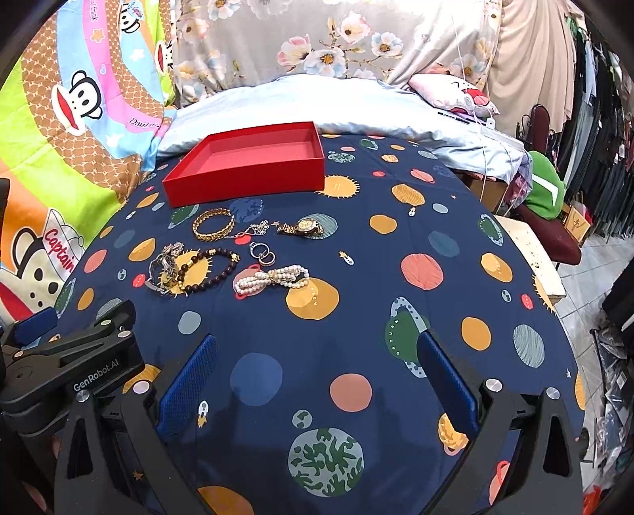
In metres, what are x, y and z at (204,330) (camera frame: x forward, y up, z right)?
(0.195, -0.056, -0.100)

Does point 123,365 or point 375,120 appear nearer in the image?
point 123,365

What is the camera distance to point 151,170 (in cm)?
47.9

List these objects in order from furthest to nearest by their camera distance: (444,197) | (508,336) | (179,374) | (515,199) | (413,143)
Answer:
(515,199)
(413,143)
(444,197)
(508,336)
(179,374)

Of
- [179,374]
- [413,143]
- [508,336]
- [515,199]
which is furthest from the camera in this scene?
[515,199]

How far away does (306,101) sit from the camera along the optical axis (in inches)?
28.67

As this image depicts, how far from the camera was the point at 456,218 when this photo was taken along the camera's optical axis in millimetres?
304

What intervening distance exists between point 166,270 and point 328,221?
196 mm

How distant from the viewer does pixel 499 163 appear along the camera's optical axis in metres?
0.556

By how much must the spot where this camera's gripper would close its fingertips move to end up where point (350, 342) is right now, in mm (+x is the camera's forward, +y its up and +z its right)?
(59, -24, 25)

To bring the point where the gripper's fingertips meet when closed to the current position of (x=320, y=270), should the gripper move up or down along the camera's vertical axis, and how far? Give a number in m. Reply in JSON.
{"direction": "up", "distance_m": 0.033}

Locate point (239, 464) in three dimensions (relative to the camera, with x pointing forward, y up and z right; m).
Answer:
(0.122, -0.135, -0.054)

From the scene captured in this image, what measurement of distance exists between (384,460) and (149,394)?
150 millimetres

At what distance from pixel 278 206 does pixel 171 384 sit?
0.912 ft

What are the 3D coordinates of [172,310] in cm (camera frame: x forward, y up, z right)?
(20.8, -4.3, -14.3)

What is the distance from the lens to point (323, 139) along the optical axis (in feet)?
1.647

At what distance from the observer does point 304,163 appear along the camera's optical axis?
0.304 m

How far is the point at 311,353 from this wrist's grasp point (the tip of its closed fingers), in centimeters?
6.2

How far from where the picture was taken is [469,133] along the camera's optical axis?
57.5 centimetres

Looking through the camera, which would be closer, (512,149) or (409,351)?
(409,351)

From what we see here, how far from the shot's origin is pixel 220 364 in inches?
6.87

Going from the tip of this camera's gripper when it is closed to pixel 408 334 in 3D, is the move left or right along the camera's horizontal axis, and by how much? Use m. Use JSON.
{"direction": "right", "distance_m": 0.075}

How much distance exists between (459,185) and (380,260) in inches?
10.72

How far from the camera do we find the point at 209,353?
3.97 inches

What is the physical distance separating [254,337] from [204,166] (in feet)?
1.329

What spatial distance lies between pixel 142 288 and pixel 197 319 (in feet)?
0.313

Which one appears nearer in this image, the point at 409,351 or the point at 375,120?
the point at 409,351
